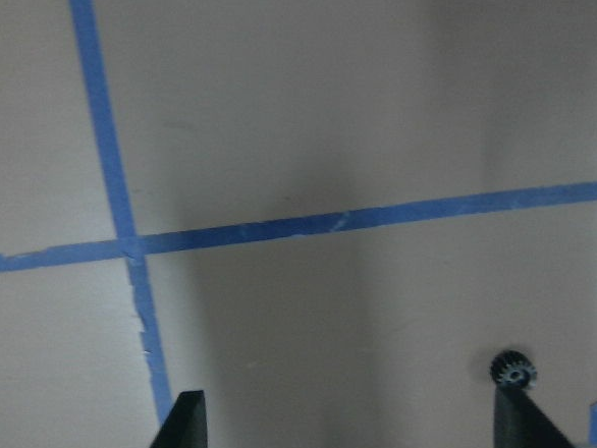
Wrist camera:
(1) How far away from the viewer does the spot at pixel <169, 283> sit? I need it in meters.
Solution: 0.234 meters
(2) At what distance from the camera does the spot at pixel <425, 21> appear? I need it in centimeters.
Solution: 20.2 centimeters
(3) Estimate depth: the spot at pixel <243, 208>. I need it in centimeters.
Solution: 22.4 centimeters
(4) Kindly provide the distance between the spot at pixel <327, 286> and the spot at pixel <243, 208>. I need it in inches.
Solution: 2.2 inches
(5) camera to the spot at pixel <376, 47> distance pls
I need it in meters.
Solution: 0.205 meters
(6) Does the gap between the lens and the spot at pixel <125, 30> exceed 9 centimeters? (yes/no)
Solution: Yes
